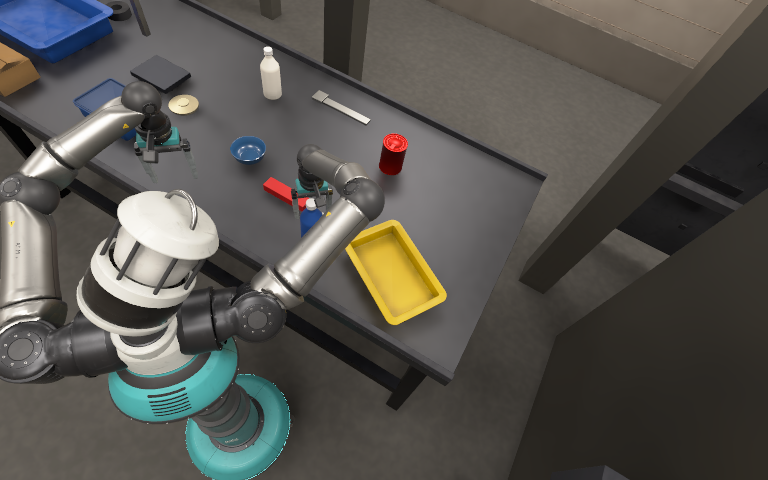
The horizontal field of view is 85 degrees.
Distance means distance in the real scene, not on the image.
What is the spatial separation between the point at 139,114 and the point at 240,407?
831mm

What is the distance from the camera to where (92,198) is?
6.665 feet

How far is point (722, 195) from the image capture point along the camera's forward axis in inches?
73.96

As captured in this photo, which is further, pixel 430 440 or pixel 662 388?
pixel 430 440

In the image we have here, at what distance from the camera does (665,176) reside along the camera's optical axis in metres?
1.552

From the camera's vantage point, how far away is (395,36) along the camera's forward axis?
140.34 inches

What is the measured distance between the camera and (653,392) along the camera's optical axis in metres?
1.213

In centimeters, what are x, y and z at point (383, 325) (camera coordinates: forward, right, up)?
(128.7, -0.2, -26.3)

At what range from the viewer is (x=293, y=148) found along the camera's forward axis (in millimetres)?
1618

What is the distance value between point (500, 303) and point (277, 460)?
4.496ft

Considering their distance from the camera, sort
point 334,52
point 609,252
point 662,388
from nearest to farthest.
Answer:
point 662,388 < point 334,52 < point 609,252

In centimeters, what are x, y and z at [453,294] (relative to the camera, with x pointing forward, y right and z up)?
(137.6, 22.8, -17.9)

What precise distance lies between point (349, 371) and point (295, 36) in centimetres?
270.1

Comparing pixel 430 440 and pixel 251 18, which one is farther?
pixel 251 18

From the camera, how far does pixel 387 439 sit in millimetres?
1900

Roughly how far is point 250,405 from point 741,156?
2.267m

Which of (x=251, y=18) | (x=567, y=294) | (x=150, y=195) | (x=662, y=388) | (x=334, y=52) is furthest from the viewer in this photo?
(x=251, y=18)

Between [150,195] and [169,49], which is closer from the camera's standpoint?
[150,195]

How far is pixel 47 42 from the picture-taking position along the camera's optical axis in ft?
5.298

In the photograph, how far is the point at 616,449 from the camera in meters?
1.236

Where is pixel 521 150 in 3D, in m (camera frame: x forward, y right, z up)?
(3.028, 0.993, 0.647)

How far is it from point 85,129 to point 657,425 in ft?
4.943

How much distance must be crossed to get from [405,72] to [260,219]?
2.351 meters
